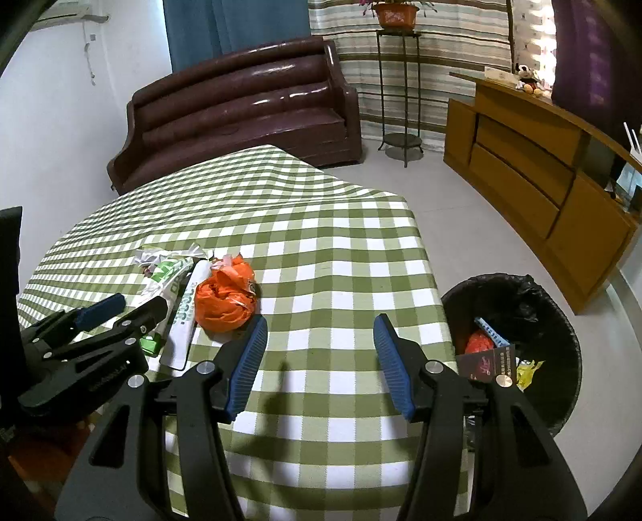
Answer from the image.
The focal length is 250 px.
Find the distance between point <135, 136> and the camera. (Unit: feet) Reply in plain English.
The photo places point <135, 136> at a depth of 4.6 feet.
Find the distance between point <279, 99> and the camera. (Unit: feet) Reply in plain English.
The photo places point <279, 99> at a depth of 5.0 feet.
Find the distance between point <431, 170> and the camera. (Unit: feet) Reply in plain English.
The photo places point <431, 170> at a depth of 4.7 feet.
